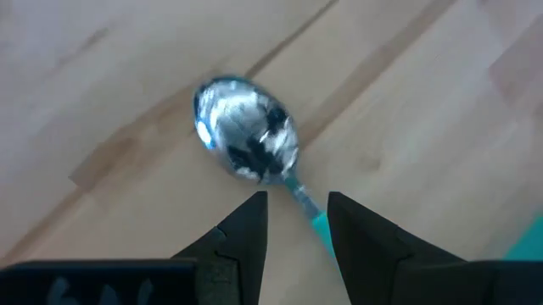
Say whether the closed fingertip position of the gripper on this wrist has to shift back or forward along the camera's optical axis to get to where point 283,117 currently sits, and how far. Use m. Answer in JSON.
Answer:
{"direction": "forward", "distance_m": 0.019}

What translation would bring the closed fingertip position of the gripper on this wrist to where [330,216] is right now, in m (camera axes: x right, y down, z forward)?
(0.011, 0.004, -0.008)

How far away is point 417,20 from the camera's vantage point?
148mm

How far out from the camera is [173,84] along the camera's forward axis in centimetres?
12.4

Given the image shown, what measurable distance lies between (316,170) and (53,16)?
0.439 feet

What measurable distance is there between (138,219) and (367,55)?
0.457 ft

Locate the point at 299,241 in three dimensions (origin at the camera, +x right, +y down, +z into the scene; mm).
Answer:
(14, 45, 144)

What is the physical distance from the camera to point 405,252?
0.199ft

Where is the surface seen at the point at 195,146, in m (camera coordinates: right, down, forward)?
(-0.037, -0.004, 0.128)

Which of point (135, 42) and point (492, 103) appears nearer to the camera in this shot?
point (135, 42)

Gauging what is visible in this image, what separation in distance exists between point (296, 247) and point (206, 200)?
0.053m

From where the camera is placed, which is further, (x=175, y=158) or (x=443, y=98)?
(x=443, y=98)

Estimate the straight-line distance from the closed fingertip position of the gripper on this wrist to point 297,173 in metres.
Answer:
0.032

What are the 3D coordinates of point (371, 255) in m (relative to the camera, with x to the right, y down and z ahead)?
(0.024, 0.025, 0.069)

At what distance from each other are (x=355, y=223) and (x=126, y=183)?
10.1 cm

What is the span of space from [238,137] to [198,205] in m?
0.039

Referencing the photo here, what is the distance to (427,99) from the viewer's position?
0.505 ft

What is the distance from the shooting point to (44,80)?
11.2 centimetres

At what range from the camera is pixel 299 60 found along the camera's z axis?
0.136 m

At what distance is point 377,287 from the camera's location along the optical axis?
2.62 inches

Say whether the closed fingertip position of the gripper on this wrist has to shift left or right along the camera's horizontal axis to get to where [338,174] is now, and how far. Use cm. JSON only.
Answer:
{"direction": "right", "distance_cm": 2.4}

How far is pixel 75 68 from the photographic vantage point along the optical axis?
0.115 metres

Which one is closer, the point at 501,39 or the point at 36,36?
the point at 36,36

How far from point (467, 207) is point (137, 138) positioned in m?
0.190

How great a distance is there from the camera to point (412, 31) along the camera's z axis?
0.148 m
